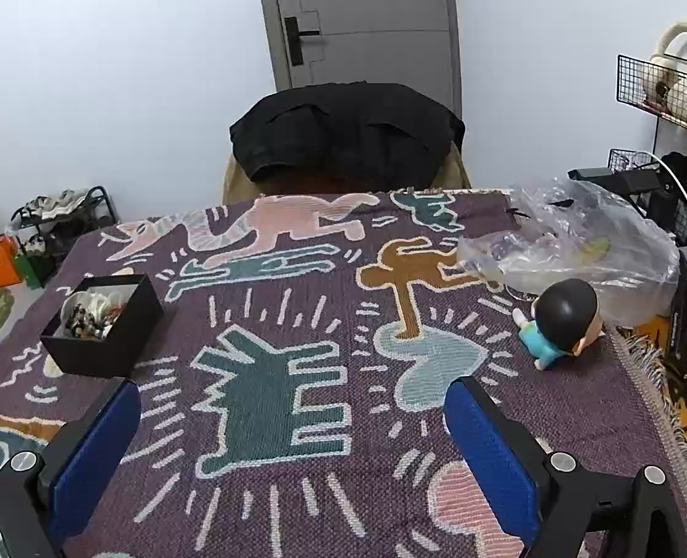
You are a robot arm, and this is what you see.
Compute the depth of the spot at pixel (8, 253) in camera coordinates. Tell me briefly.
Roughly 5.7 ft.
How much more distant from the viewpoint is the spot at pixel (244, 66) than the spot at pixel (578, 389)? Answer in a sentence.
That's about 3.9 ft.
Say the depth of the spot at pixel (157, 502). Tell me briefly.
Looks like 0.8 ft.
